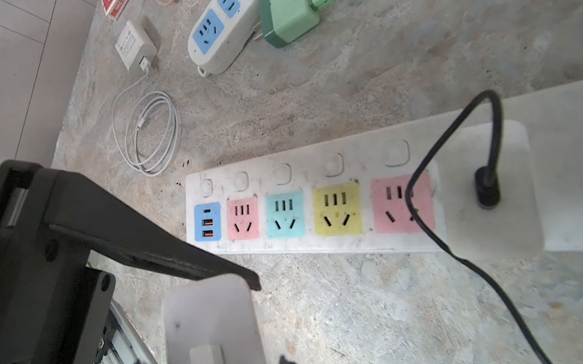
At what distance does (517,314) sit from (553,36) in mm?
157

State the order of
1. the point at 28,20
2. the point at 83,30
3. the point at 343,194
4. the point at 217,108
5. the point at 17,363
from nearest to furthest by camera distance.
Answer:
1. the point at 17,363
2. the point at 343,194
3. the point at 217,108
4. the point at 28,20
5. the point at 83,30

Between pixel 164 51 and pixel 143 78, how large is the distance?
2.04 inches

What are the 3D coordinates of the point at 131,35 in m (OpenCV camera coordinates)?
(-0.225, -0.192, 0.435)

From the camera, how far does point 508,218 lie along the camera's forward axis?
16.6cm

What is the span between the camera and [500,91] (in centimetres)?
25.3

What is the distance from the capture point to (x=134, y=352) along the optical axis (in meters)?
0.40

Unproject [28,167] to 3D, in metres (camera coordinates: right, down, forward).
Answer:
(-0.108, -0.006, 0.117)

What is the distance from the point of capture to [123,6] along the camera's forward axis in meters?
0.50

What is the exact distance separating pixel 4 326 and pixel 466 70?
294 mm

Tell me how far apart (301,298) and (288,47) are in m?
0.22

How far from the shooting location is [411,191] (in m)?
0.23

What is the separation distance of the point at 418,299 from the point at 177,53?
1.208 feet

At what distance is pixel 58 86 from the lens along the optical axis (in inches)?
23.83

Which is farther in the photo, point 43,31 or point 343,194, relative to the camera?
point 43,31

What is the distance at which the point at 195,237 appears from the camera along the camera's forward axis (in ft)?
1.07

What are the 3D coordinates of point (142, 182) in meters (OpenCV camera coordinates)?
(-0.206, 0.000, 0.427)

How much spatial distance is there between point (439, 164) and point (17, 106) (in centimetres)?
72.7

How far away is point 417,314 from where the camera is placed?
0.26 meters

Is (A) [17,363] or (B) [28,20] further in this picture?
(B) [28,20]

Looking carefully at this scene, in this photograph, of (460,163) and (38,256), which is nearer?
(38,256)

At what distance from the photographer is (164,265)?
136 millimetres

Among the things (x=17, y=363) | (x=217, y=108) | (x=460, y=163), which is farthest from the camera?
(x=217, y=108)
